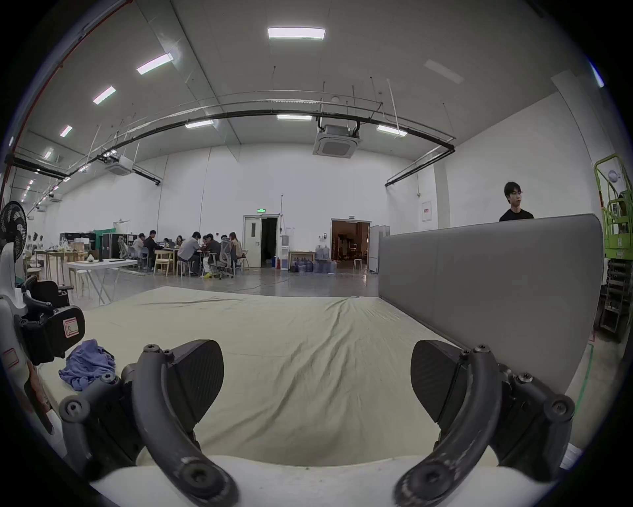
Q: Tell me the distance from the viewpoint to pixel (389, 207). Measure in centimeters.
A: 760.0 centimeters.
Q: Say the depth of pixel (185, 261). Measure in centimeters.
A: 413.0 centimeters.
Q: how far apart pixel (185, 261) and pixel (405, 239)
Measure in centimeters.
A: 502.0 centimeters.
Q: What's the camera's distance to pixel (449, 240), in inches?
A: 27.2 inches.
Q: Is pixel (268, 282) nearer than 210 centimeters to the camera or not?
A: No.
